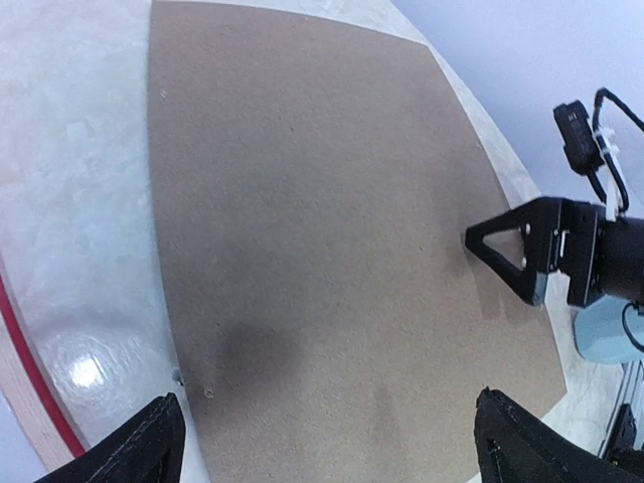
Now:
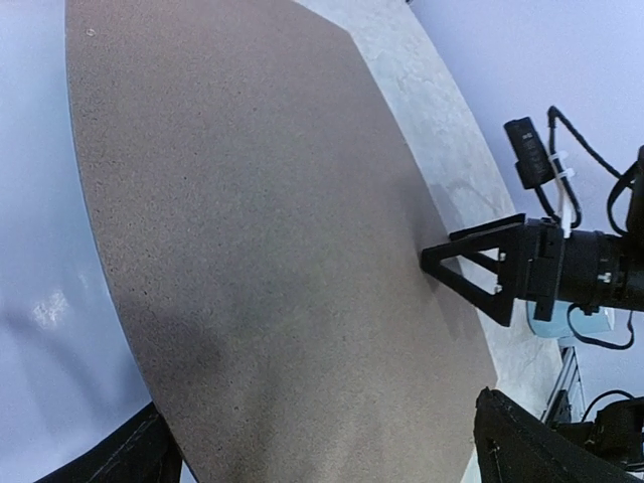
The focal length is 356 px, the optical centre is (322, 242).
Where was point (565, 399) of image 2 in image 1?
[628, 414]
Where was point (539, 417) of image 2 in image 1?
[597, 451]
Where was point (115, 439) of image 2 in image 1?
on the gripper
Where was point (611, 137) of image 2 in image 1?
out of view
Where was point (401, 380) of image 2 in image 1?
out of view
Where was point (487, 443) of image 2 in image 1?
on the gripper
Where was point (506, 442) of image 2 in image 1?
on the gripper
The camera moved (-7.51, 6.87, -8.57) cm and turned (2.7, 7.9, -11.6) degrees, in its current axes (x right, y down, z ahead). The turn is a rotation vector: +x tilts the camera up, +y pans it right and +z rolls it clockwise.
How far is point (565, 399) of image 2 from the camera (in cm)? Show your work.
Match in image 1: (628, 414)
Lens distortion: too large to triangulate
Estimated depth ≈ 42.5 cm
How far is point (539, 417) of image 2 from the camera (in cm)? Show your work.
Match in image 1: (597, 451)
Lens distortion: too large to triangulate
Estimated depth ≈ 37.9 cm
